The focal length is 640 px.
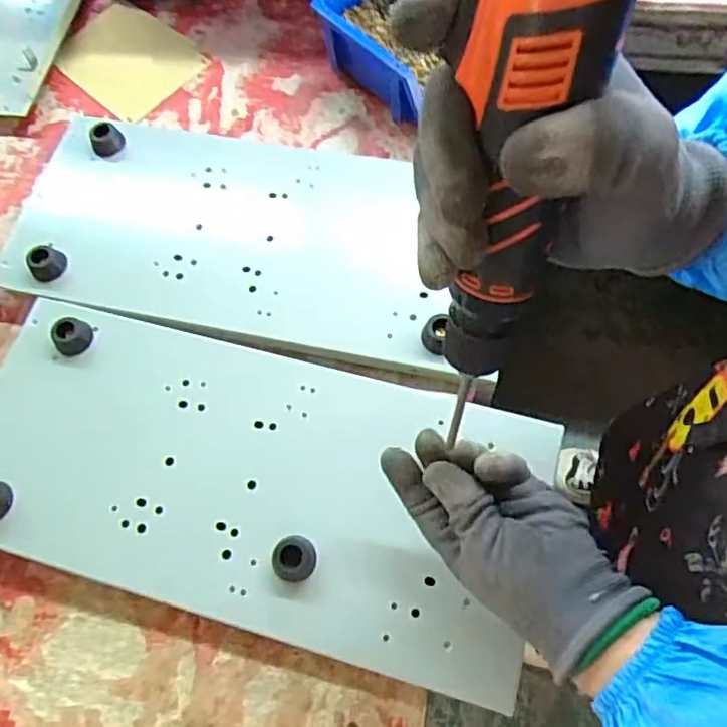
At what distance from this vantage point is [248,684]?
44.1 centimetres

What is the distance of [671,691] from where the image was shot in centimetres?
29.5

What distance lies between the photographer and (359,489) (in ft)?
1.55

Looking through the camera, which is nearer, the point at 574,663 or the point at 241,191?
the point at 574,663

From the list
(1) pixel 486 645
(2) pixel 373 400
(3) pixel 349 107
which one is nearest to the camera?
(1) pixel 486 645

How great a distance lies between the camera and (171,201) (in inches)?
23.00

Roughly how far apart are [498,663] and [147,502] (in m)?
0.27

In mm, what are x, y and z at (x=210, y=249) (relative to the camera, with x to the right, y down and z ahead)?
(-133, -99, 561)

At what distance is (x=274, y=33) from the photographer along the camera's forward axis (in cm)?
68.3

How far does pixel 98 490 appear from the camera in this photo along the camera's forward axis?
0.48m

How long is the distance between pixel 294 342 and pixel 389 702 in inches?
10.65

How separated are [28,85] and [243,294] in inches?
13.95

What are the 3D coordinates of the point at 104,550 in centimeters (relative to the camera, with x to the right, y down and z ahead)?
(-18.6, 13.5, 46.4)

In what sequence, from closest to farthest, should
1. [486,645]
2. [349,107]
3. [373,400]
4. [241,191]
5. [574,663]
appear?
[574,663] < [486,645] < [373,400] < [241,191] < [349,107]

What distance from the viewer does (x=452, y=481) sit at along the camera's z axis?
375 mm

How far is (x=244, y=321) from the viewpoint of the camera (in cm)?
53.4

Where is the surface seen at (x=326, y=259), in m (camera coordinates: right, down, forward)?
(-0.032, -0.090, 0.556)

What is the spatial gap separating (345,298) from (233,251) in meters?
0.11

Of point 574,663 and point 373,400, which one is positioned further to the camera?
point 373,400

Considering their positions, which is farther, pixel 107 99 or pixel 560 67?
pixel 107 99

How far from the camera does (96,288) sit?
21.56 inches

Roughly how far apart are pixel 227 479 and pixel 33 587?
0.17 meters

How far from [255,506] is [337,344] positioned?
0.467 feet
